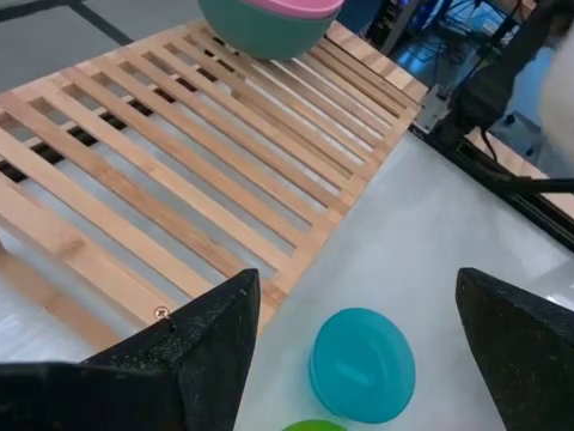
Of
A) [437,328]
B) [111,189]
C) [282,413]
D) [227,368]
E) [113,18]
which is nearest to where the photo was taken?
[227,368]

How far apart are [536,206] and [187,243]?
0.739 meters

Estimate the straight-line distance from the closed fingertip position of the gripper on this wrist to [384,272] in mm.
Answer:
454

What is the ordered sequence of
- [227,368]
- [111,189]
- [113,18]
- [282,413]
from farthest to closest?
1. [113,18]
2. [282,413]
3. [111,189]
4. [227,368]

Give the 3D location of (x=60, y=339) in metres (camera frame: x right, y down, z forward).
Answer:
(-0.207, 0.114, 0.374)

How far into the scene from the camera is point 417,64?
8.458 feet

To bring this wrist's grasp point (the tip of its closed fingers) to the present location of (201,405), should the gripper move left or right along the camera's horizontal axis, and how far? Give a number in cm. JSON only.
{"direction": "left", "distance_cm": 3.6}

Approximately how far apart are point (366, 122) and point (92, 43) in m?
1.928

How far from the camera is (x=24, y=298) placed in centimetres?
38.4

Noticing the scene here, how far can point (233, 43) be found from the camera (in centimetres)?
39.3

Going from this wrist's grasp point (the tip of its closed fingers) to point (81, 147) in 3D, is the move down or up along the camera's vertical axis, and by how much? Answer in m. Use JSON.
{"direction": "up", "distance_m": 0.069}

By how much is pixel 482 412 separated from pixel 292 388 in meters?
0.252

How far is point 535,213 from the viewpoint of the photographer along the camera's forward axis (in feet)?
2.376

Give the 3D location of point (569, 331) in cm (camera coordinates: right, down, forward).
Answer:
(5.0, 2.1, 6.3)

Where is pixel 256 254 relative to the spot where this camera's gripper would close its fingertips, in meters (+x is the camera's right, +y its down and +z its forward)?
(-0.042, 0.008, 0.179)

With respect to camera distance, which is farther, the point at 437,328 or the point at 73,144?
the point at 437,328

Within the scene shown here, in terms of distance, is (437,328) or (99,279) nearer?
(99,279)

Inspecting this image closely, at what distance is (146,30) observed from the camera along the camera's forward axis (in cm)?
208.2

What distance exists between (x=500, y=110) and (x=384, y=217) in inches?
10.68

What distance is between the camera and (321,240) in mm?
309

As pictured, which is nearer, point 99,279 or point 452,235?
point 99,279

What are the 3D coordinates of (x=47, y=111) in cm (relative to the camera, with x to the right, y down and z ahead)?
(-18.2, -7.9, 31.2)

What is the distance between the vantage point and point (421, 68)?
2549mm

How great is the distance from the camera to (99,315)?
0.396 metres

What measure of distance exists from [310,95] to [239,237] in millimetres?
199

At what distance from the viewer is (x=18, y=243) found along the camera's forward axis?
41.1 cm
